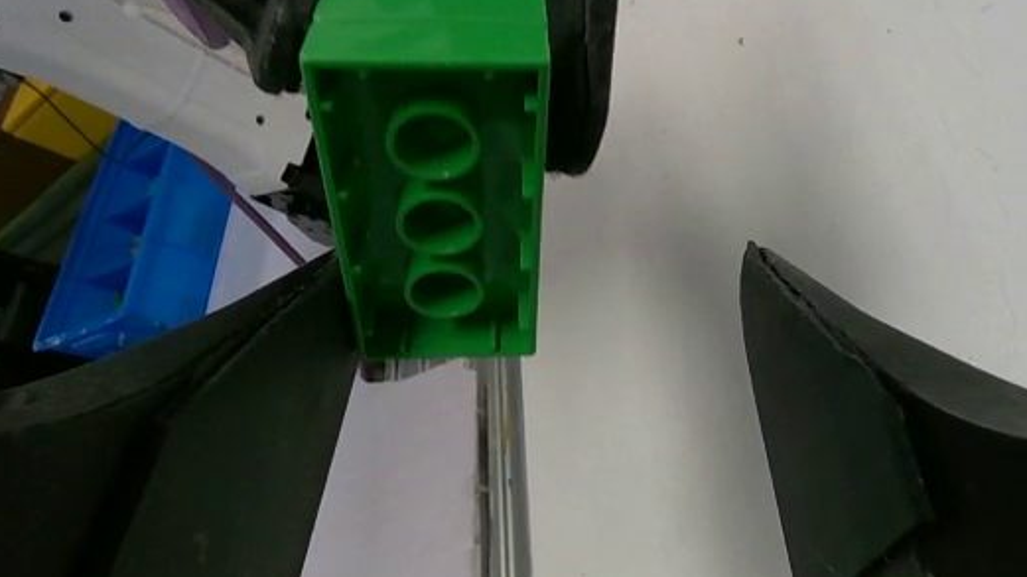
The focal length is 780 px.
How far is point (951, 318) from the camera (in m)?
0.363
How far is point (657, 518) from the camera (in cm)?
41.1
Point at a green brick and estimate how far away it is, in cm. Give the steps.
Pixel: (422, 50)
Opposite edges: (320, 159), (543, 159)
Size in pixels = 543 − 320 = 223 px
Actual size ≈ 3.0 cm
Distance = focal length × actual size ÷ size in pixels = 780 × 3.0 ÷ 223 = 10.5 cm
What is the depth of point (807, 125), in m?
0.461
